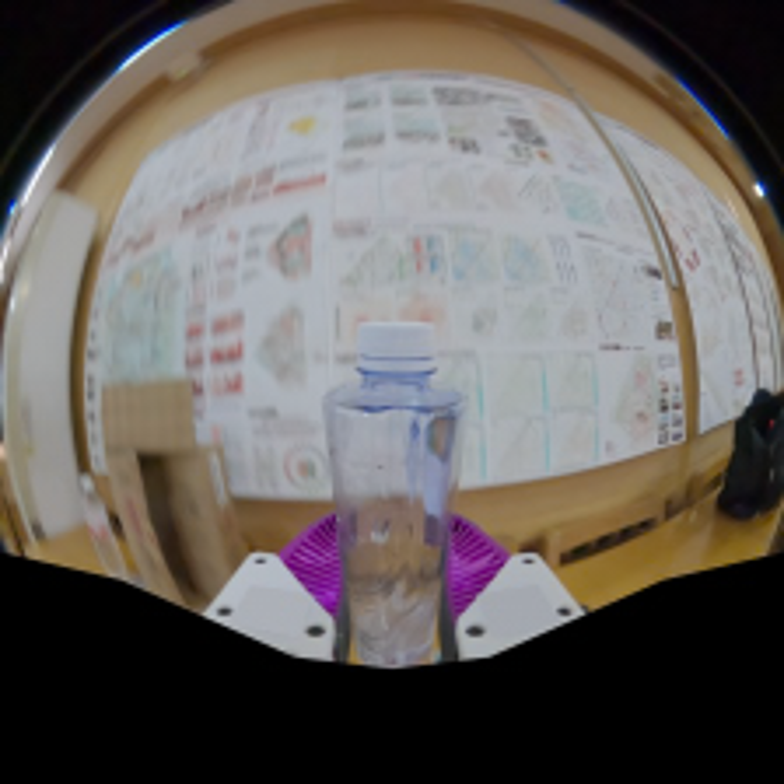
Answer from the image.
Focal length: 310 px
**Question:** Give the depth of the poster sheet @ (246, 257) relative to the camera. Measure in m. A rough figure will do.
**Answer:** 0.54 meters

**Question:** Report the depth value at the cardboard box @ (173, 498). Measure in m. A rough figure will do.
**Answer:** 0.38 meters

